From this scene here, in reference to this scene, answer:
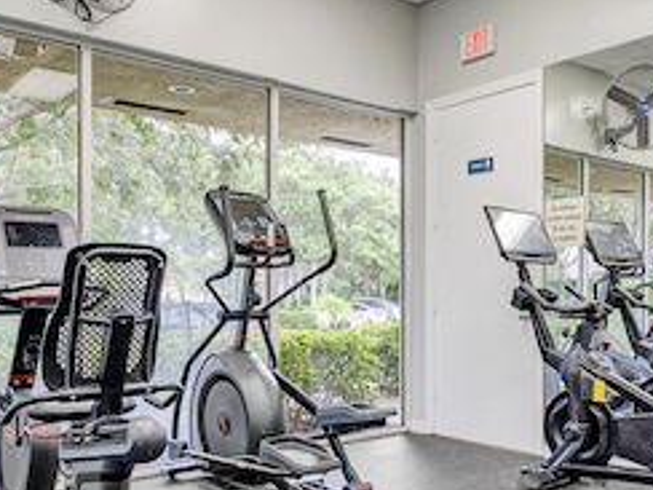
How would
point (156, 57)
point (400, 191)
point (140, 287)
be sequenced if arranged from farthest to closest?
point (400, 191) → point (156, 57) → point (140, 287)

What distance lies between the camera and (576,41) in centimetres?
475

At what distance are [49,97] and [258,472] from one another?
8.05ft

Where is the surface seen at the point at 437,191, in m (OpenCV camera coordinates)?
(0.91, -0.41, 5.69)

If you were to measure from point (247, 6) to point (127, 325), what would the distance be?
2984 mm

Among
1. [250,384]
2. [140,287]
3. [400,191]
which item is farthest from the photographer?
[400,191]

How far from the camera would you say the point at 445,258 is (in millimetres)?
5573

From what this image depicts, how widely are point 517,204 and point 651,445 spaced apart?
2.05 meters

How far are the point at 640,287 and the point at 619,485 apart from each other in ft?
4.01

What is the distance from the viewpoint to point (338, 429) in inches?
121

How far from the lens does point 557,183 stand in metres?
4.94

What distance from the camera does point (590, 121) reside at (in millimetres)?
4882

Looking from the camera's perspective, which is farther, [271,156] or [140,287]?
[271,156]

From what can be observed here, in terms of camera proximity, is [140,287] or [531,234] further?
[531,234]

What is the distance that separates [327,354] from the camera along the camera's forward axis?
18.2 feet

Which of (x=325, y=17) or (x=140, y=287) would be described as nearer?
(x=140, y=287)

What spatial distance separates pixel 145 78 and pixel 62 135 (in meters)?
0.69

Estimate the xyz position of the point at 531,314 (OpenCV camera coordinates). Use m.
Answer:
(1.21, 0.42, 4.09)

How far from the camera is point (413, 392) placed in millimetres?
5756

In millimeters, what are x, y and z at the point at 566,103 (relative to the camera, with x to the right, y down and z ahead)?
(1683, -967, 4936)

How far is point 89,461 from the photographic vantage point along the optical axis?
2.52 meters

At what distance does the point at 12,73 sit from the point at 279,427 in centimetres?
246

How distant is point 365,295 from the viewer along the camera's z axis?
5.70 meters
